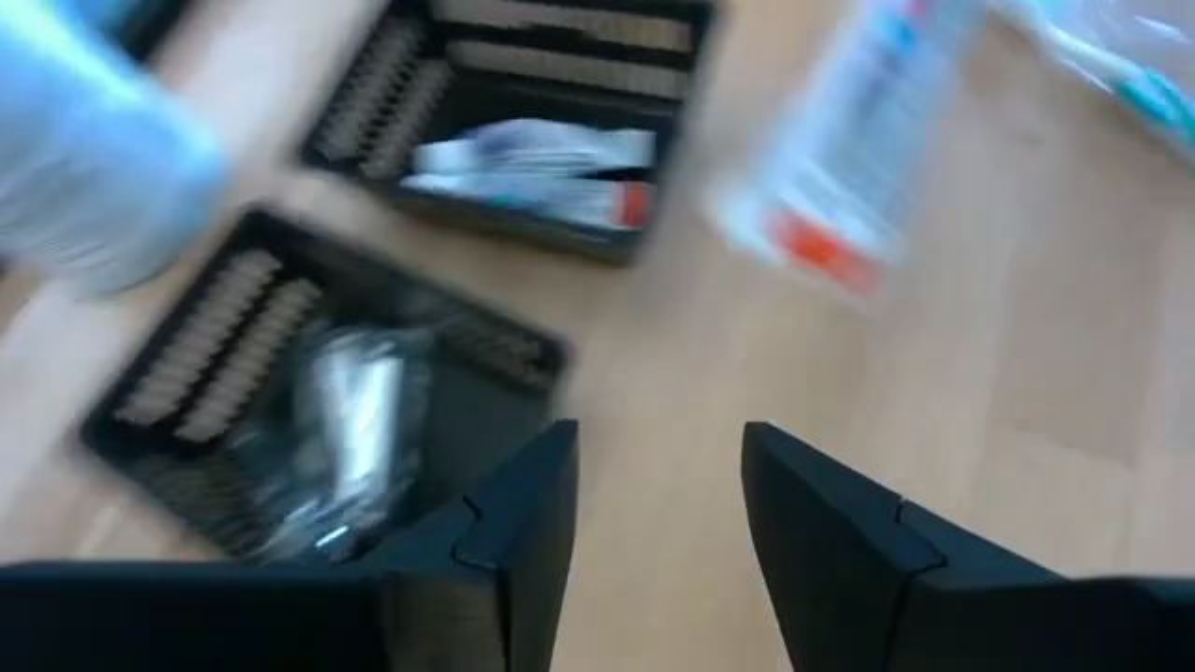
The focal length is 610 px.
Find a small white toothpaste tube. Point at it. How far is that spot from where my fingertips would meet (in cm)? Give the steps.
Where the fingertips would meet: at (659, 448), depth ≈ 11.0 cm
Small white toothpaste tube: at (520, 146), depth ≈ 26.9 cm
Ahead = object depth − fingertip depth = 26.9 − 11.0 = 15.9 cm
Right of the fingertips ≈ -4.7 cm
Down from the fingertips ≈ -10.6 cm
Distance = √(ahead² + right² + down²) = √(15.9² + (-4.7)² + (-10.6)²) = 19.7 cm
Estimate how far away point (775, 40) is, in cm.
29.0
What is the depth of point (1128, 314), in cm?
21.9
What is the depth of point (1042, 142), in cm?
24.8
